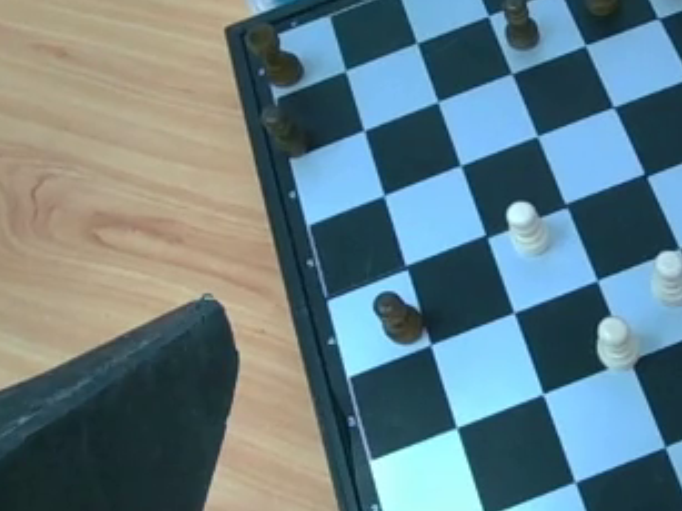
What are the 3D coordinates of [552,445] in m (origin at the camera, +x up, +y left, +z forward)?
(-0.071, -0.079, 0.352)

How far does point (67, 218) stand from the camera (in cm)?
49.5

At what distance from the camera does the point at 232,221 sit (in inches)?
18.27

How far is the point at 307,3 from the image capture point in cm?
47.5

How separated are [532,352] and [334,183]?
0.120 m

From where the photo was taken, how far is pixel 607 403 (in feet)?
1.150

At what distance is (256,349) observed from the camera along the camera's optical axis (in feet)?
1.421

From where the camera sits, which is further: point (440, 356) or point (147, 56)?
point (147, 56)

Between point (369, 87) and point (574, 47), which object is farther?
point (369, 87)

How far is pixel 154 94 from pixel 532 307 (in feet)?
0.781

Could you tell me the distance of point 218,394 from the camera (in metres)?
0.151

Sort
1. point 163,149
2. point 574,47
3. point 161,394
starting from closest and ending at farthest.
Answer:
1. point 161,394
2. point 574,47
3. point 163,149

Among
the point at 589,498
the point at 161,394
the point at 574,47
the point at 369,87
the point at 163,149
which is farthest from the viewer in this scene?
the point at 163,149

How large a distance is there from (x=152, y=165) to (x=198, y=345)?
360mm

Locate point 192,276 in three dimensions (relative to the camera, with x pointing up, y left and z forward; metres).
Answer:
(-0.009, 0.064, 0.459)

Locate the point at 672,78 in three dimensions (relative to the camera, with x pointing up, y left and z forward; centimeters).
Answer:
(7.7, -14.3, 39.4)

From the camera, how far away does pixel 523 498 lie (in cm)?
34.8

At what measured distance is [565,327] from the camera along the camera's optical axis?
1.205 feet

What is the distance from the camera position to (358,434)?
1.248 ft

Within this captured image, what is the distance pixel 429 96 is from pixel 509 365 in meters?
0.133

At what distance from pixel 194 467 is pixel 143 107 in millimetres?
390

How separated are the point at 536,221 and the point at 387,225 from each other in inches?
2.71

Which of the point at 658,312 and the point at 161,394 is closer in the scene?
the point at 161,394
